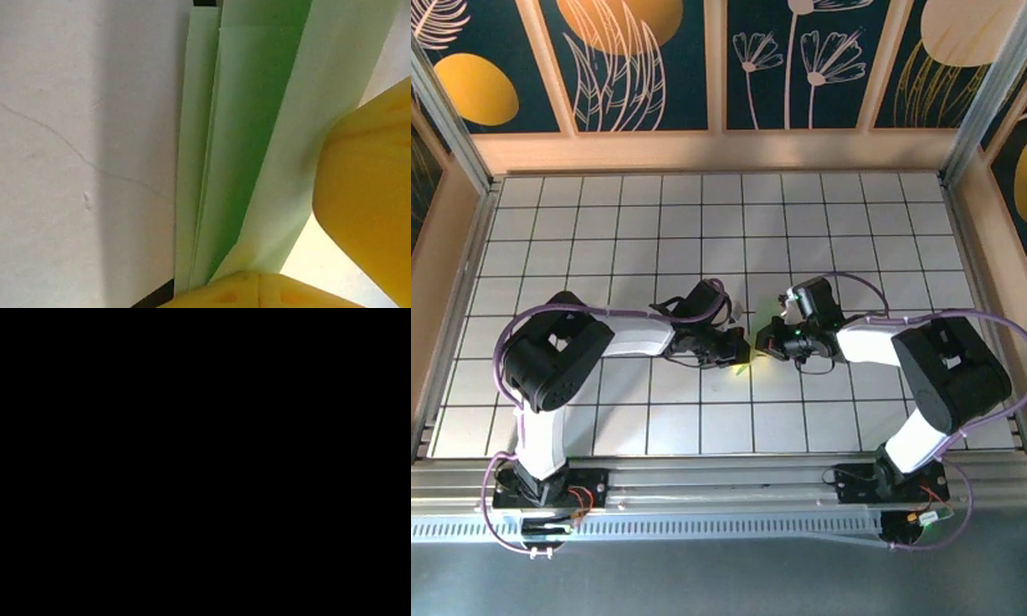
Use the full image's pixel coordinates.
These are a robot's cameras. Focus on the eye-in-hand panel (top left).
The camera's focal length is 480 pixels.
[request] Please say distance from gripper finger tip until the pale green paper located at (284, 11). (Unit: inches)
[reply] 2.2
